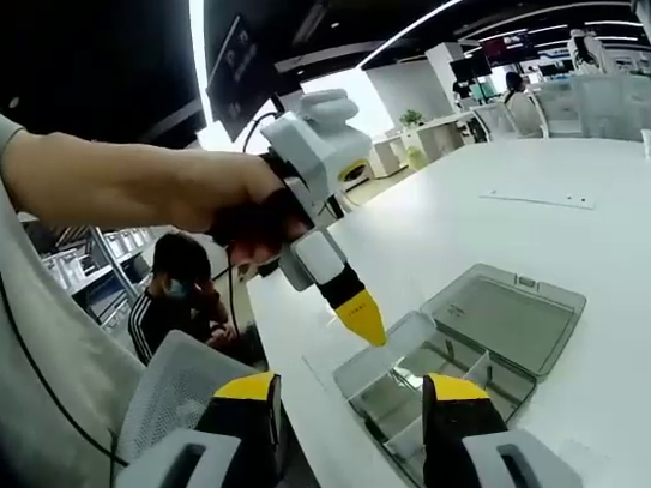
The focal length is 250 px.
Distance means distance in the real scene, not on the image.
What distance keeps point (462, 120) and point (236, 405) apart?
405.4 cm

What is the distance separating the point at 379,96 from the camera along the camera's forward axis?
450.9 cm

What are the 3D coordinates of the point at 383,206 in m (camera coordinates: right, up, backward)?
(0.184, 0.122, -0.799)

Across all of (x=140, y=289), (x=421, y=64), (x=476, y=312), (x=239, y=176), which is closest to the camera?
(x=239, y=176)

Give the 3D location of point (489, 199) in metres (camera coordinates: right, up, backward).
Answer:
(0.367, 0.108, -0.480)

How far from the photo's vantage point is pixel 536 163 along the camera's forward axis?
20.32 inches

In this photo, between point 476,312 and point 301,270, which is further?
point 476,312

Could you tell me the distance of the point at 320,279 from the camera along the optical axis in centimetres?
15.7

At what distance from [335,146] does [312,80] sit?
5.19m

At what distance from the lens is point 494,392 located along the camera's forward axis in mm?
160

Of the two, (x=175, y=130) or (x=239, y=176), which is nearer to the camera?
(x=239, y=176)

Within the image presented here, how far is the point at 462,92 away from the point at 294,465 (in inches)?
183.70

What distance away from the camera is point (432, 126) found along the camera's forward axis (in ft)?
10.65

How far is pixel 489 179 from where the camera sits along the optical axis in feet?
1.90

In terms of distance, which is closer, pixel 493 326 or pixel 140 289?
pixel 493 326

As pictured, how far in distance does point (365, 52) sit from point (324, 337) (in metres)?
5.53

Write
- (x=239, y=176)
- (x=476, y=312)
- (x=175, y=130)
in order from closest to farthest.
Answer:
(x=239, y=176)
(x=476, y=312)
(x=175, y=130)

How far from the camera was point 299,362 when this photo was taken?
345mm

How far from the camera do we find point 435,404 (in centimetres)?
7.3

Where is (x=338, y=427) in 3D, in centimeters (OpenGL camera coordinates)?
(1.1, -19.3, -21.6)

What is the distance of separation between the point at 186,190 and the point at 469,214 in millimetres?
512

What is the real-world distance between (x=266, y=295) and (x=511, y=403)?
1.896 ft

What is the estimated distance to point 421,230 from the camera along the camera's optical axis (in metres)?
0.52
